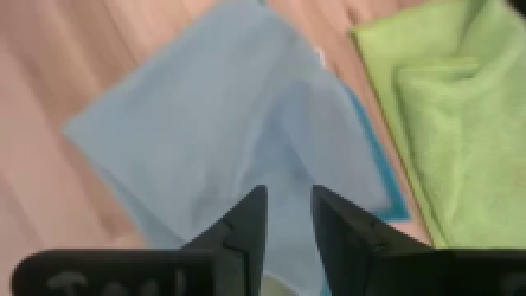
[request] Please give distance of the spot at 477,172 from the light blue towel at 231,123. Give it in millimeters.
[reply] Roughly 214 millimeters
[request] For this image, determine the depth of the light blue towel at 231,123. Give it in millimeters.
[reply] Roughly 211 millimeters
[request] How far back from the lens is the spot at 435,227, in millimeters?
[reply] Roughly 226 millimeters
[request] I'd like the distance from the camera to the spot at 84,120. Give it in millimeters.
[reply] Roughly 199 millimeters
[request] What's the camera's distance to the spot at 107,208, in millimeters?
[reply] Roughly 199 millimeters
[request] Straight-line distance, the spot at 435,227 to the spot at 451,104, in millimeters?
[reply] Roughly 104 millimeters
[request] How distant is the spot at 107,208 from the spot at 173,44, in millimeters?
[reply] Roughly 135 millimeters
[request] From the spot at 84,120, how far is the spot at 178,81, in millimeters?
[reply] Roughly 75 millimeters
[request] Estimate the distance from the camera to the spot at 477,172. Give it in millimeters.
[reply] Roughly 228 millimeters
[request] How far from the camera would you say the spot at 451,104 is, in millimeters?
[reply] Roughly 212 millimeters
